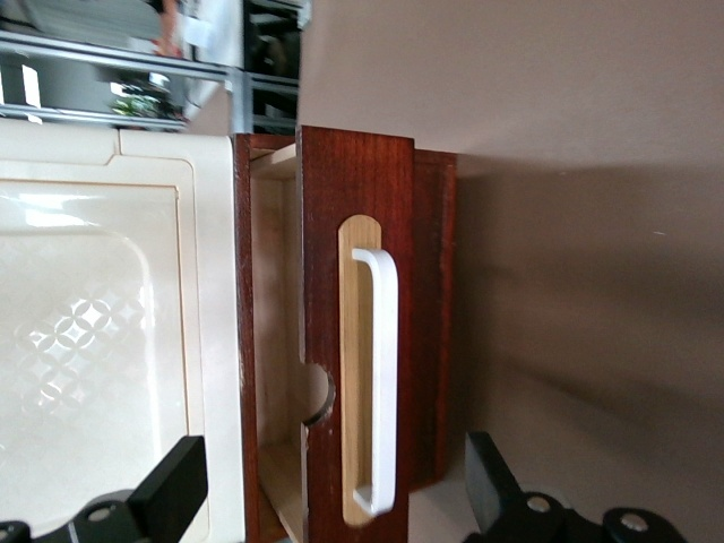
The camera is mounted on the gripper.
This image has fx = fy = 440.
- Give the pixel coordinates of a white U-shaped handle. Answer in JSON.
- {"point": [377, 379]}
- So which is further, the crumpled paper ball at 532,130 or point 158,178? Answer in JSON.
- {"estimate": null}
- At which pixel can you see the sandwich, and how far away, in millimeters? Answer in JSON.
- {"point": null, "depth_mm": null}
